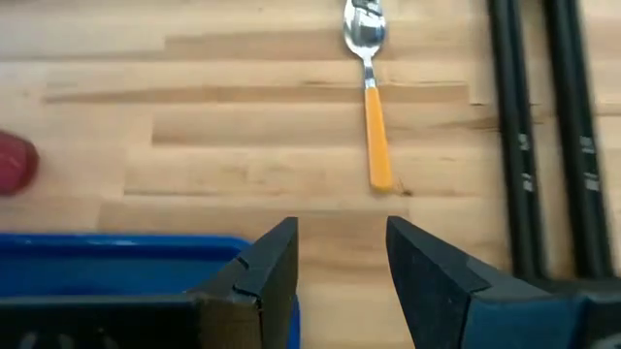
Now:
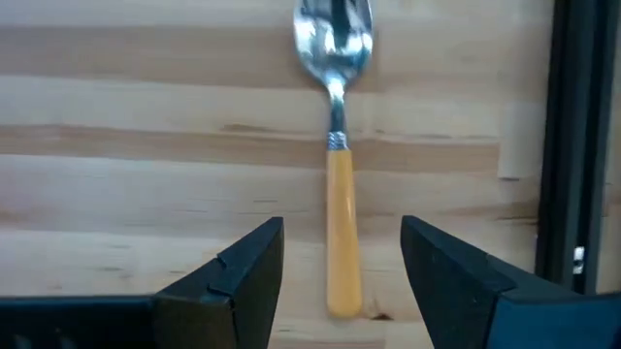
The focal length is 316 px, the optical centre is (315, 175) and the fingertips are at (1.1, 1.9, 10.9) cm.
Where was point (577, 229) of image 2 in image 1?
[519, 132]
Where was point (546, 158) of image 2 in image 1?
[497, 90]
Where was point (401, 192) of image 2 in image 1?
[411, 115]
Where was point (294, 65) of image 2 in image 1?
[343, 46]
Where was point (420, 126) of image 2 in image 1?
[418, 77]
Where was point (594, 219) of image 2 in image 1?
[528, 127]
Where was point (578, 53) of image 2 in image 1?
[505, 30]
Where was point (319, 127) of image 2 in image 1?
[359, 80]
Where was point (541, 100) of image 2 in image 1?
[489, 60]
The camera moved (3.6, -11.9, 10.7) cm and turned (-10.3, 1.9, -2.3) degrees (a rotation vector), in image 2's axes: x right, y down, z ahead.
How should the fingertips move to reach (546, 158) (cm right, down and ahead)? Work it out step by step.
Same point in image 1: (497, 90)
Lens distortion: small
Corrected for the turn = (497, 90) rotated by (10.3, -1.9, 2.3) degrees = (499, 35)
Disparity in y = 35 − 158 = -123 px
Pixels from centre = 35 − 175 = -140 px
Depth = (focal length × move down − pixels from centre × move ahead) ÷ disparity = (316 × (-11.9) − (-140) × 10.7) ÷ (-123) = (-3760.4 − (-1498)) ÷ (-123) = -2262.4 ÷ (-123) = 18.4 cm
Right of the camera ≈ 13.7 cm
Down from the camera ≈ -1.0 cm
From the fingertips = (right, down, depth) − fingertips = (13.7, -1.0, 18.4) − (1.1, 1.9, 10.9) = (12.6, -2.9, 7.5) cm
Would closing now pinch that exact spot? no
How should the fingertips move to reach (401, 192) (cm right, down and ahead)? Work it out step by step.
Same point in image 1: (411, 115)
Lens distortion: small
Corrected for the turn = (411, 115) rotated by (10.3, -1.9, 2.3) degrees = (408, 58)
Disparity in y = 58 − 192 = -134 px
Pixels from centre = 58 − 175 = -117 px
Depth = (focal length × move down − pixels from centre × move ahead) ÷ disparity = (316 × (-11.9) − (-117) × 10.7) ÷ (-134) = (-3760.4 − (-1251.9)) ÷ (-134) = -2508.5 ÷ (-134) = 18.7 cm
Right of the camera = (x − centre x) × depth ÷ focal length = (401 − 315) × 18.7 ÷ 316 = 5.1 cm
Down from the camera = (y − centre y) × depth ÷ focal length = (192 − 175) × 18.7 ÷ 316 = 1.0 cm
From the fingertips = (right, down, depth) − fingertips = (5.1, 1.0, 18.7) − (1.1, 1.9, 10.9) = (4.0, -0.9, 7.8) cm
Would closing now pinch that exact spot? no
